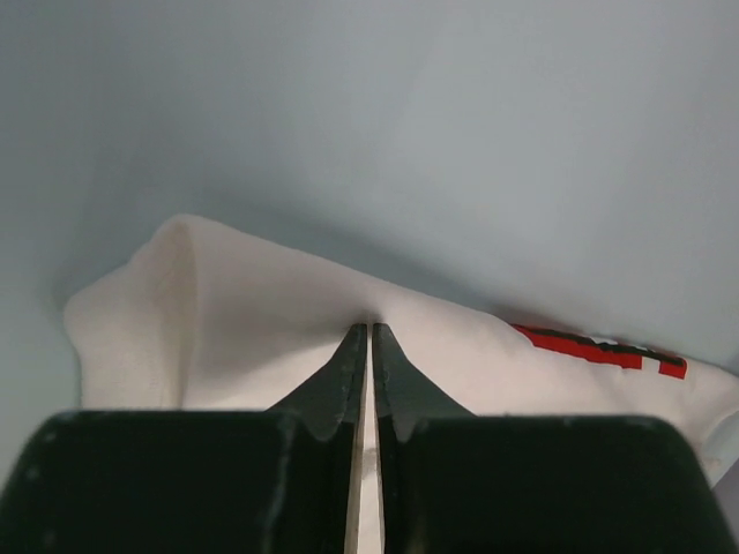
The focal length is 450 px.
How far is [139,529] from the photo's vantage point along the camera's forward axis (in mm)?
28

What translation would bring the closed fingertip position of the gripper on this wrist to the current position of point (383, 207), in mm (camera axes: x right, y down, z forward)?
(6, -43, 14)

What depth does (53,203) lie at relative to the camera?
116 millimetres

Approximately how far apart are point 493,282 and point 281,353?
0.107 metres

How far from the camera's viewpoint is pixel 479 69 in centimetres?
15.5

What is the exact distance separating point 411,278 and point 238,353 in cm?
7.5

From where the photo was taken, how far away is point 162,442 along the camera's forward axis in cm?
3.2

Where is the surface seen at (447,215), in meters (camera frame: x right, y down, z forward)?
(0.030, -0.025, 0.180)

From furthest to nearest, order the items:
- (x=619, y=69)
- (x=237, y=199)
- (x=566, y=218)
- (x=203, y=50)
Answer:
(x=566, y=218), (x=619, y=69), (x=237, y=199), (x=203, y=50)

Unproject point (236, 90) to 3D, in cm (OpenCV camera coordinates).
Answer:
(-3.8, -5.1, 12.3)

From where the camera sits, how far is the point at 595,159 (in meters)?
0.206

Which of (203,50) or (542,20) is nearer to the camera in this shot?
(203,50)

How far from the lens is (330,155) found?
14.4 centimetres

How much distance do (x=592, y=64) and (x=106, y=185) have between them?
0.181 m

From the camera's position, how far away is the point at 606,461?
0.031 metres

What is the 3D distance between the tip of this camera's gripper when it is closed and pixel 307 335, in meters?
0.027

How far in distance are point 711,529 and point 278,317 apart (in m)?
0.139

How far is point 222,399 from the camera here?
163 mm

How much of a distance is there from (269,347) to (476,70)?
12.2cm

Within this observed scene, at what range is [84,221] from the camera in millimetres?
121

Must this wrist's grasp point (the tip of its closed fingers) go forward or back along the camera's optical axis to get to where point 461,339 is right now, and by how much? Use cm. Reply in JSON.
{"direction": "forward", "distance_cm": 4.6}

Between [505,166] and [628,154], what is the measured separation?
79mm

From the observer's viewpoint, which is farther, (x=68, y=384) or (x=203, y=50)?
(x=68, y=384)

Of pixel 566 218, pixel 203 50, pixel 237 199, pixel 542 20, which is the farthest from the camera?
pixel 566 218

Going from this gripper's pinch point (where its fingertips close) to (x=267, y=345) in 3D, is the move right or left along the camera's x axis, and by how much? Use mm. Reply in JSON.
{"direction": "left", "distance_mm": 36}

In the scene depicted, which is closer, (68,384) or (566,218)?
(68,384)

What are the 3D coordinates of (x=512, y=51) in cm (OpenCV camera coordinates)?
(4.9, -8.0, 15.8)
